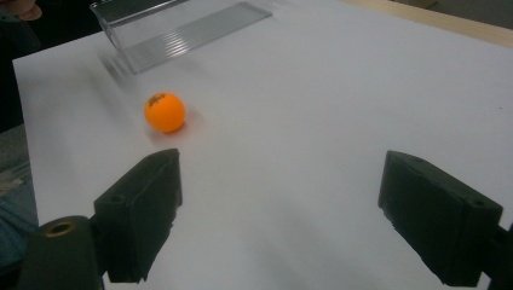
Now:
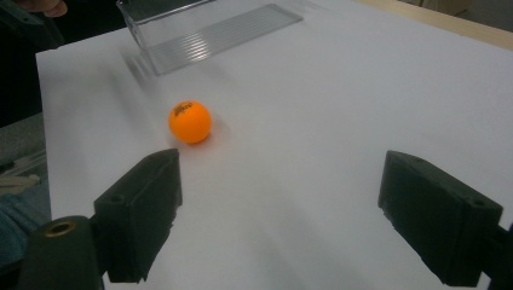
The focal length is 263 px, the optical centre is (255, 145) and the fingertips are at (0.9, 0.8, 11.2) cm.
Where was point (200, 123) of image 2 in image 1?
[173, 113]
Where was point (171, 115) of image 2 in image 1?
[146, 106]
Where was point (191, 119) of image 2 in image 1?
[164, 108]
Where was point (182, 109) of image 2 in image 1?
[155, 100]
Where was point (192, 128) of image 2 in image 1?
[167, 118]
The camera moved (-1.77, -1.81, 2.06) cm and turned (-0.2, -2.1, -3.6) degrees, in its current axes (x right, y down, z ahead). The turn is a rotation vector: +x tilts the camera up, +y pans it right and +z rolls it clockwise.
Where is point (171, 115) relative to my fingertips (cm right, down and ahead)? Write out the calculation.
In image 1: (146, 106)
Lens distortion: small
Without the rotation = (146, 106) rotated by (0.2, 2.1, 3.6) degrees = (160, 99)
Disparity in y = 99 - 115 = -16 px
Pixels from centre = 99 - 145 = -46 px
Depth = (focal length × move down - pixels from centre × move ahead) / disparity = (263 × (-1.81) - (-46) × 2.06) / (-16) = (-476.03 - (-94.76)) / (-16) = -381.27 / (-16) = 23.8 cm
Right of the camera = (x - centre x) × depth / focal length = (171 - 255) × 23.8 / 263 = -7.6 cm
Down from the camera = (y - centre y) × depth / focal length = (115 - 145) × 23.8 / 263 = -2.7 cm
Offset = (right, down, depth) - fingertips = (-7.6, -2.7, 23.8) - (0.9, 0.8, 11.2) = (-8.5, -3.5, 12.6) cm
Would closing now pinch that exact spot? no
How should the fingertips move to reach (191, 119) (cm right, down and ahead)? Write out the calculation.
In image 1: (164, 108)
Lens distortion: small
Without the rotation = (164, 108) rotated by (0.2, 2.1, 3.6) degrees = (177, 102)
Disparity in y = 102 - 119 = -17 px
Pixels from centre = 102 - 145 = -43 px
Depth = (focal length × move down - pixels from centre × move ahead) / disparity = (263 × (-1.81) - (-43) × 2.06) / (-17) = (-476.03 - (-88.58)) / (-17) = -387.45 / (-17) = 22.8 cm
Right of the camera = (x - centre x) × depth / focal length = (191 - 255) × 22.8 / 263 = -5.5 cm
Down from the camera = (y - centre y) × depth / focal length = (119 - 145) × 22.8 / 263 = -2.3 cm
Offset = (right, down, depth) - fingertips = (-5.5, -2.3, 22.8) - (0.9, 0.8, 11.2) = (-6.4, -3.1, 11.6) cm
Would closing now pinch that exact spot? no
